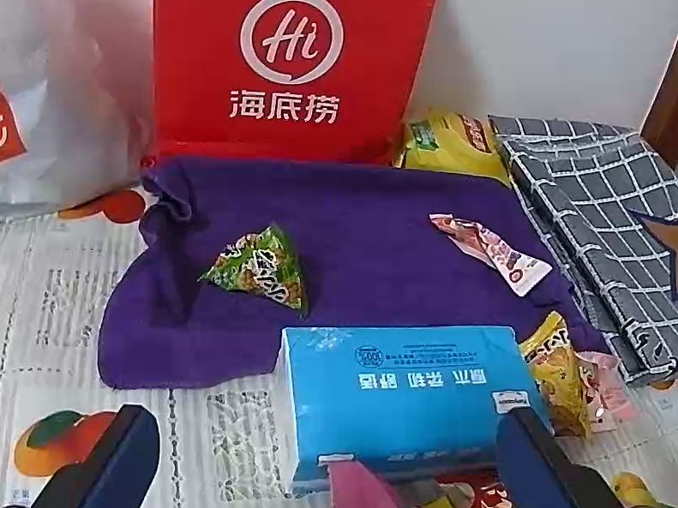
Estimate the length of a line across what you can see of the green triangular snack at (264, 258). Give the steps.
True span ≈ 5.3 cm
Endpoints: (254, 294), (274, 224)
Span in pixels = √((274 - 254)² + (294 - 224)²) = 73 px
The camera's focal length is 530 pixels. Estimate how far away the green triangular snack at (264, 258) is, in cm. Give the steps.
Depth = focal length · true span / span in pixels = 530 · 5.3 / 73 = 38.5 cm
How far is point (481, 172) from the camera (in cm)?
53.6
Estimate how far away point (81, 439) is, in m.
0.292
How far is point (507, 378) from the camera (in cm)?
30.6
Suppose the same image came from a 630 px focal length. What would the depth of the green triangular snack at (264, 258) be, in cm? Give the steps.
Depth = focal length · true span / span in pixels = 630 · 5.3 / 73 = 45.7 cm
